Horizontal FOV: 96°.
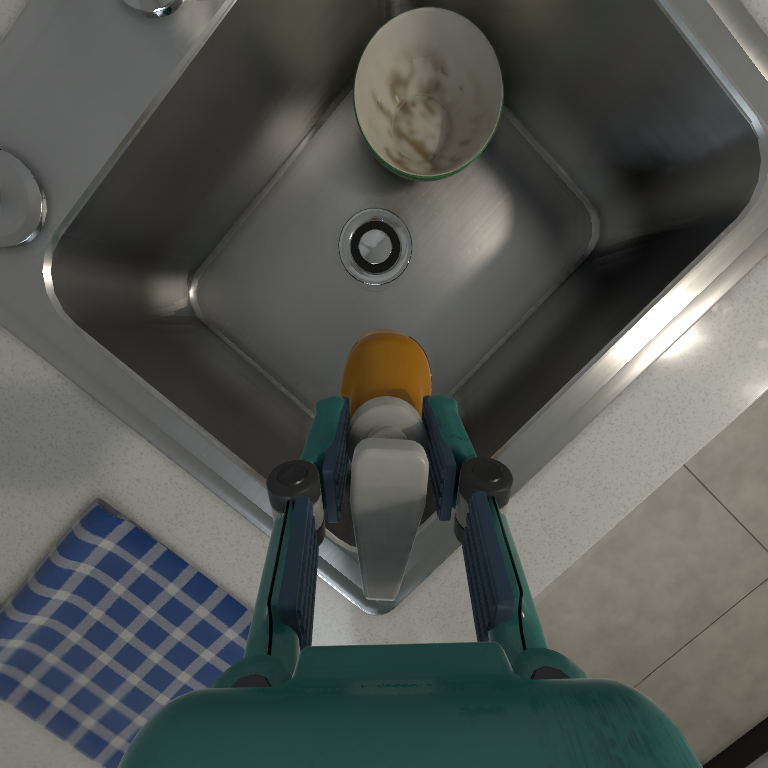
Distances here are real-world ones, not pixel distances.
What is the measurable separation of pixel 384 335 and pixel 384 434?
2.78 inches

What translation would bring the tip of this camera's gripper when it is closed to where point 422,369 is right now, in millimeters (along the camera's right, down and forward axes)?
(18, -29, 37)

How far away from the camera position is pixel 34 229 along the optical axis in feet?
0.834

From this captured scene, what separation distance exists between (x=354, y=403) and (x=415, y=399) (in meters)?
0.028

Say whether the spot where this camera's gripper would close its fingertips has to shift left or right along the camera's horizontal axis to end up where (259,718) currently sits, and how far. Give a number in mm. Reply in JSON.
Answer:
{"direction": "left", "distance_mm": 16}

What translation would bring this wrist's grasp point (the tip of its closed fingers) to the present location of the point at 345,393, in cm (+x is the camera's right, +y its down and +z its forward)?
(-2.1, -1.7, 3.9)

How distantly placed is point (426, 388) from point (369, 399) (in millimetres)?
35

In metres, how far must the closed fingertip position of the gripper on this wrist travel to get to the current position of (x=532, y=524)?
0.243

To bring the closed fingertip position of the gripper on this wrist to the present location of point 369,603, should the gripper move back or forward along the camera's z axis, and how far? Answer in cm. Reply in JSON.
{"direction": "forward", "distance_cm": 18.2}

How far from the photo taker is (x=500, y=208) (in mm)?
423

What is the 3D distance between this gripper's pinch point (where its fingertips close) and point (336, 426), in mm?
23

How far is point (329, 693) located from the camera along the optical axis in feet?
0.151

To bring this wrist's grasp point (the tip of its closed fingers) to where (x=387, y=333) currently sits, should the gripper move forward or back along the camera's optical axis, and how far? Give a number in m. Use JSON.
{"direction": "forward", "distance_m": 0.047}

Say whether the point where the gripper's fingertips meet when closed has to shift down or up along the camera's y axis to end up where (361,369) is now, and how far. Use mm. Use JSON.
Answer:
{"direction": "up", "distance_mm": 29}

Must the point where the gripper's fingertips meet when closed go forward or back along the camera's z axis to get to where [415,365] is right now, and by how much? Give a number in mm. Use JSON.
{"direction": "forward", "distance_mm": 34}

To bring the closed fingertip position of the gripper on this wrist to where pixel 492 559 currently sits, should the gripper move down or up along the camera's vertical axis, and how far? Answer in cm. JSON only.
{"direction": "down", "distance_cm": 1.7}

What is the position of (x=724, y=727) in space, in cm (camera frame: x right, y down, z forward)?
(147.2, 148.5, 149.3)

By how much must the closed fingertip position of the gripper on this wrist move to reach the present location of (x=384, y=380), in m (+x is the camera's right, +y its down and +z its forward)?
(-0.001, -0.024, 0.023)

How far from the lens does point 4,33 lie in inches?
9.41

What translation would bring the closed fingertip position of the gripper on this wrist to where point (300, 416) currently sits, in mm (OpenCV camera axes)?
(-108, 19, 307)
